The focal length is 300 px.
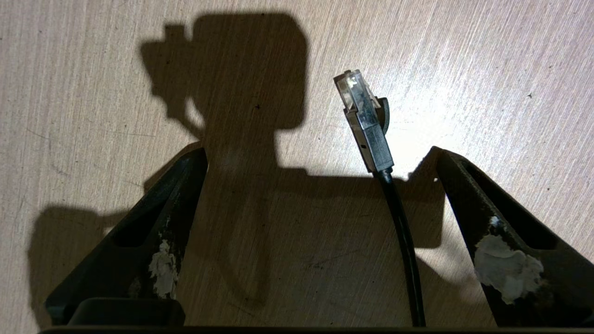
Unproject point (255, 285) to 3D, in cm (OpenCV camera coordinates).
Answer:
(-2.0, 5.7, 14.8)

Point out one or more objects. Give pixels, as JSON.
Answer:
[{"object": "ethernet cable", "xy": [371, 139]}]

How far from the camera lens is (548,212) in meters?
0.128

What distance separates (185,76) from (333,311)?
0.128 m

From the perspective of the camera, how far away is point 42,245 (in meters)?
0.155

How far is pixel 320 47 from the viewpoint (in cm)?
12.1

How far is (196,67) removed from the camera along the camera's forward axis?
12.8 cm

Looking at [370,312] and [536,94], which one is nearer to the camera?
[536,94]

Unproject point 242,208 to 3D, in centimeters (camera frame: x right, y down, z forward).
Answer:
(-2.5, 1.7, 14.0)

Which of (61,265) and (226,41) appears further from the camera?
(61,265)

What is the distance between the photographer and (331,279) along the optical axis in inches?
5.59

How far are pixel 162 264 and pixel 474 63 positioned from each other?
0.130m

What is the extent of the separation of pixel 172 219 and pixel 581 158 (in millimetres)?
158

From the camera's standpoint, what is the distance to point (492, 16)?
0.370ft

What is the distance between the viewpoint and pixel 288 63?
0.406 ft

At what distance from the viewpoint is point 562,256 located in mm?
71

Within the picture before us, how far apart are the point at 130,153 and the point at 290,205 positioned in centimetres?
7.8
